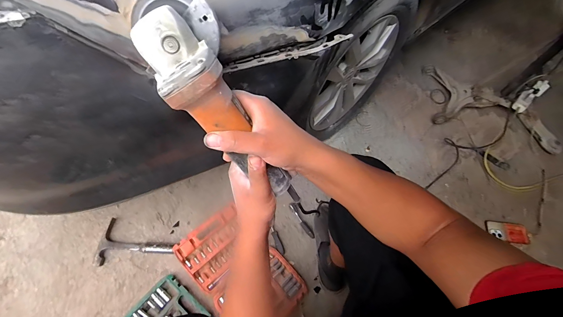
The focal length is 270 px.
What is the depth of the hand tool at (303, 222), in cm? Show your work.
Edges: (291, 202), (312, 238)
True span parallel to the image plane ≈ 15.4 cm
Span in pixels = √((312 - 291)² + (238 - 202)²) = 42 px
Distance from the camera = focal length × true span / span in pixels = 270 × 15.4 / 42 = 99.0 cm
